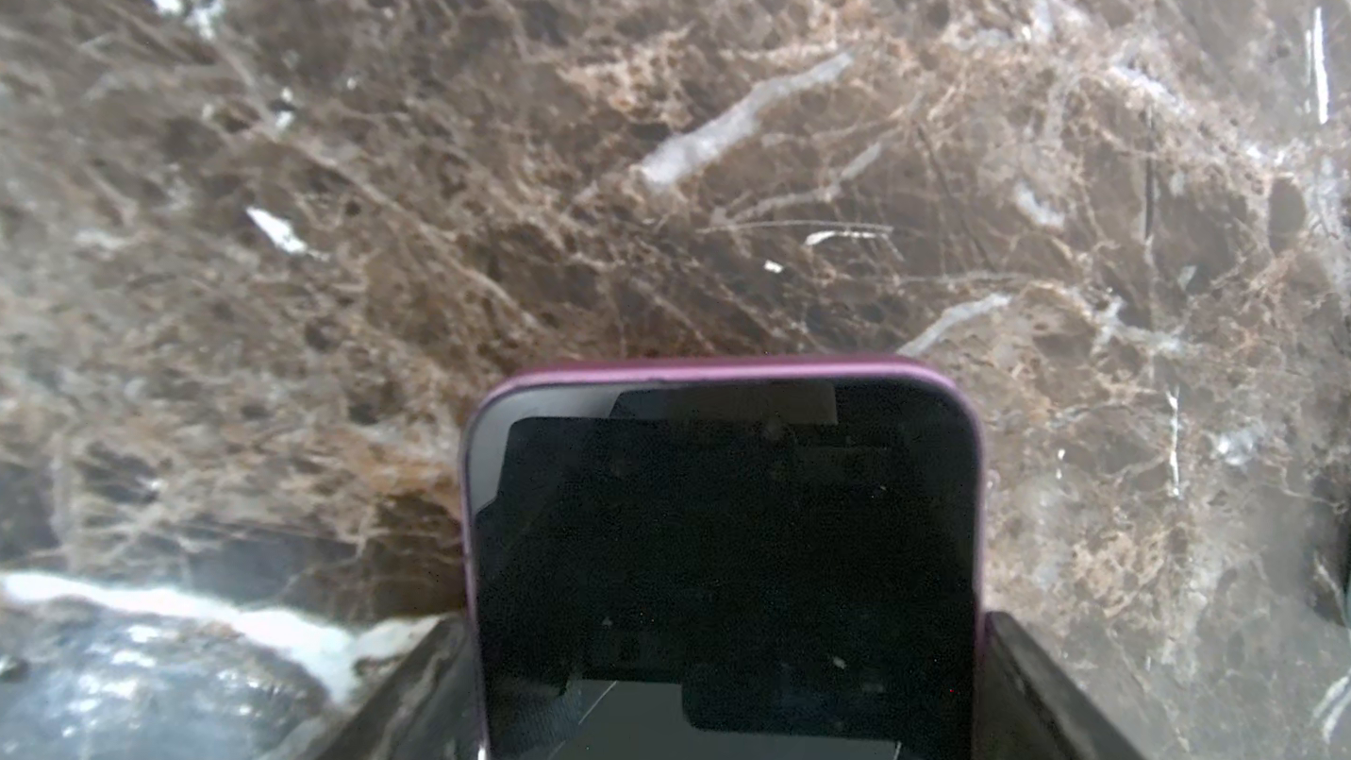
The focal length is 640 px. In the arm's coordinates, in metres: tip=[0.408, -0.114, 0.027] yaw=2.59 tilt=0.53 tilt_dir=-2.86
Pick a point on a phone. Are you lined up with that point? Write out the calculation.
Phone: pixel (725, 521)
Spot straight below the gripper: (716, 657)
Gap right in the image ≈ 0.000 m
Gap up in the image ≈ 0.020 m
Image right, in the arm's axes = (cos(yaw), sin(yaw)) = (cos(2.59), sin(2.59)) = (-0.852, 0.524)
Image up, in the arm's axes = (-sin(yaw), cos(yaw)) = (-0.524, -0.852)
Move = gap right × image right + gap up × image up = 0.000 × (-0.852, 0.524) + 0.020 × (-0.524, -0.852) = (-0.010, -0.017) m
New position = tip + move = (0.408, -0.114) + (-0.010, -0.017) = (0.398, -0.131) m
Length of the move = √((-0.010)² + (-0.017)²) = 0.01972 m
Lined up (within 0.02 m)? 0.01972 < 0.02, so yes
